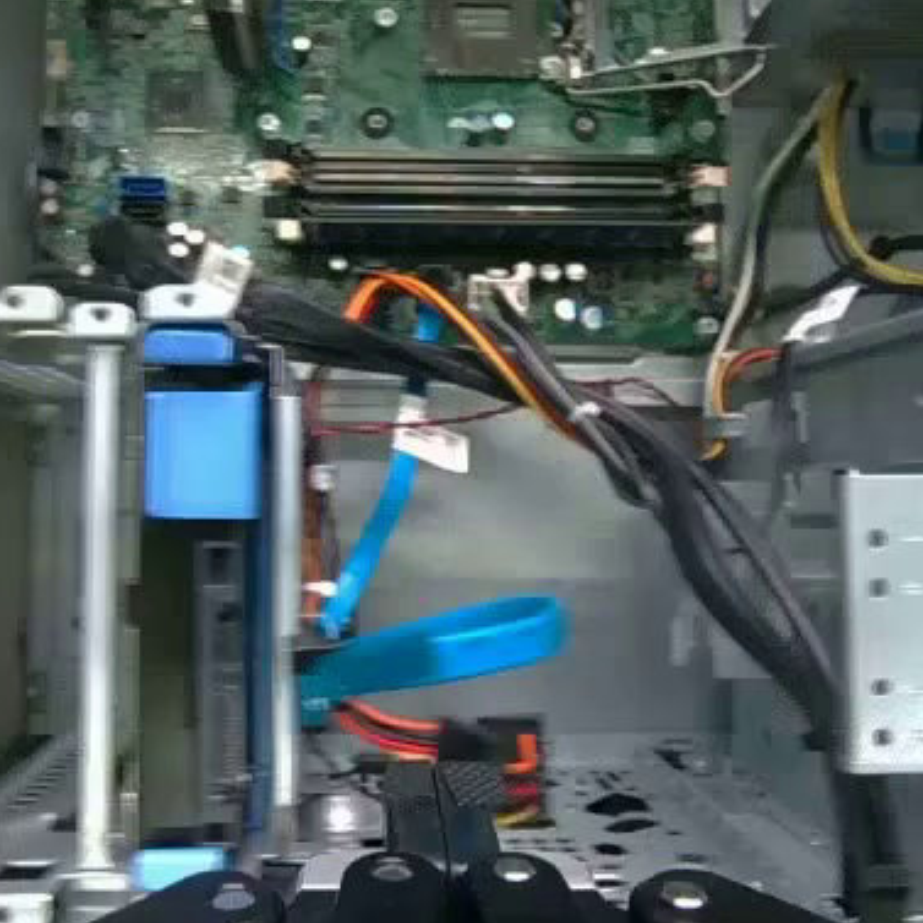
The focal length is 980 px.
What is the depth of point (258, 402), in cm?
20.8
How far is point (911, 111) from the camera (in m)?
0.37
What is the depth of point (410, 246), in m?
0.34
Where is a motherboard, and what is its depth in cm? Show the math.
Pixel: (459, 55)
Edge pixels: (48, 68), (731, 95)
Size in the image = sqrt((731 - 48)**2 + (95 - 68)**2) = 684 px
Real size ~ 24.8 cm
Depth = focal length * real size / size in the image = 980 * 24.8 / 684 = 35.5 cm
